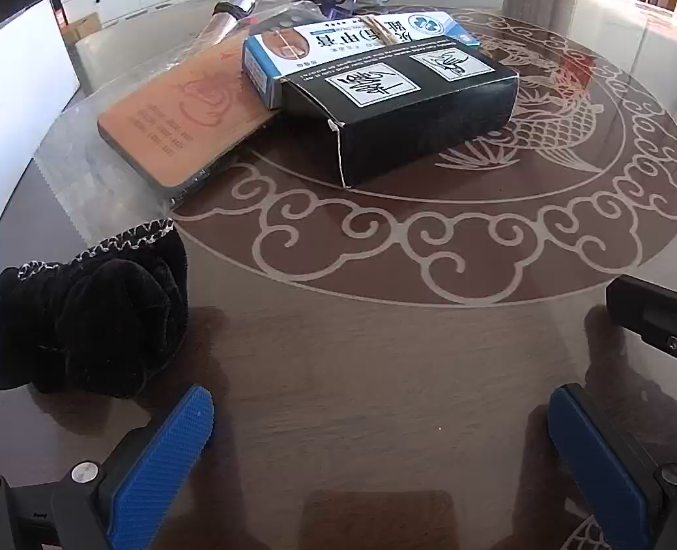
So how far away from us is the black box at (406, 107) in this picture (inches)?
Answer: Roughly 5.9 in
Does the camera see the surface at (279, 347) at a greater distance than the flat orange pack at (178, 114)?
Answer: No
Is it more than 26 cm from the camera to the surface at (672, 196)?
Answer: No
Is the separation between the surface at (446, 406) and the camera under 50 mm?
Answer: No
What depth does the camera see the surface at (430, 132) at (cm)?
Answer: Roughly 16.8 cm
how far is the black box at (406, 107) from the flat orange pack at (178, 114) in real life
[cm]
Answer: Roughly 11.3 cm
